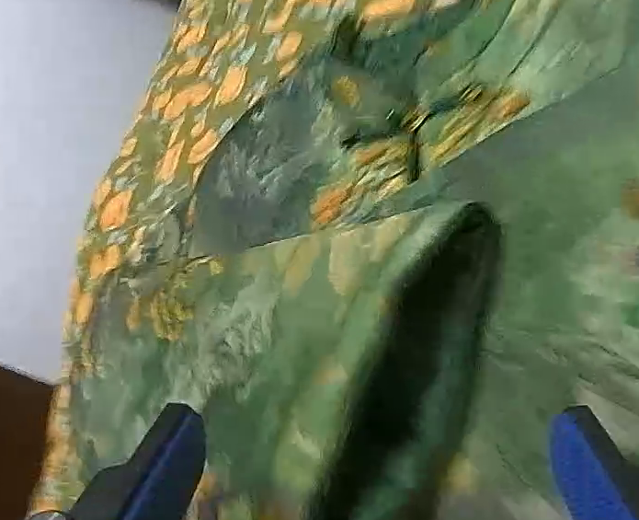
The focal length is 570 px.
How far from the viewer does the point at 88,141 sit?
1.976m

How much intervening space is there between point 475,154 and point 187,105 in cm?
50.7

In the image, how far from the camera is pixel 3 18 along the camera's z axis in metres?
1.747

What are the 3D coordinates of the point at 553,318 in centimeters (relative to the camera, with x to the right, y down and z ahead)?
(7.0, 1.8, 15.9)

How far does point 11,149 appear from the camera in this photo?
5.708ft

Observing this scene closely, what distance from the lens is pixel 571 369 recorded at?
0.148m

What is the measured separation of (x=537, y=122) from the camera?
7.83 inches

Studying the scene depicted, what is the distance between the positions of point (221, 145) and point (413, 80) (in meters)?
0.163

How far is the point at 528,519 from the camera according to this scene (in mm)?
143

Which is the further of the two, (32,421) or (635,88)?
(32,421)

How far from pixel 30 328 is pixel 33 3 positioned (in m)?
1.229

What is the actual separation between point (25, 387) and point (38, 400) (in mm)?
45

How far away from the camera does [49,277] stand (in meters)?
1.780

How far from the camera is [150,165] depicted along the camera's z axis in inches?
25.11

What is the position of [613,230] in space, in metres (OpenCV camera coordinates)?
(0.089, -0.009, 0.156)

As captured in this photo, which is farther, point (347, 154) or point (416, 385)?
point (347, 154)

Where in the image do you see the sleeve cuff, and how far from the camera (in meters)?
[414,356], 0.186 meters

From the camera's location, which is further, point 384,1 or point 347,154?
point 384,1
